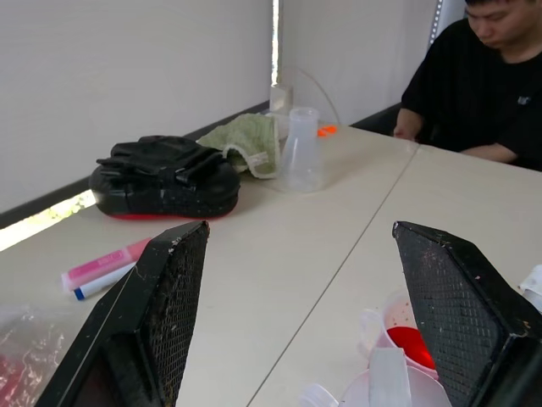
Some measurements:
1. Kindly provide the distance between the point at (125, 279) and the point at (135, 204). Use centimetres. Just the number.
43.9
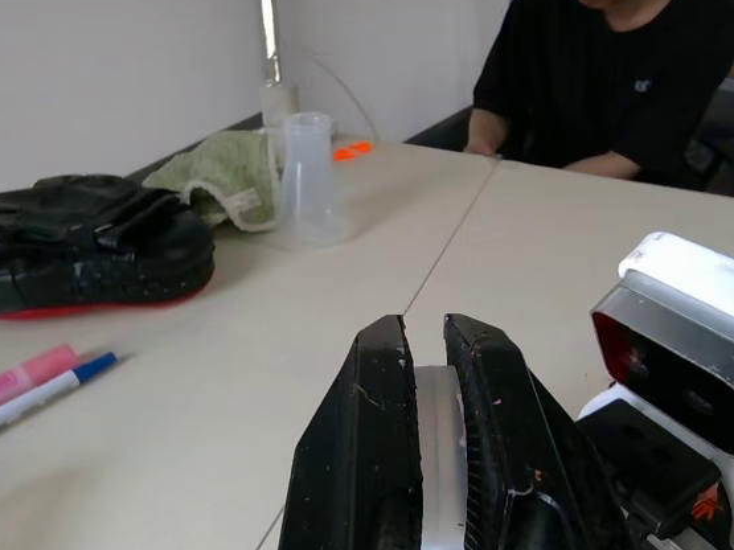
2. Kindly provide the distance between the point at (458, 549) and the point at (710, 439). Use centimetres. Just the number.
8.9
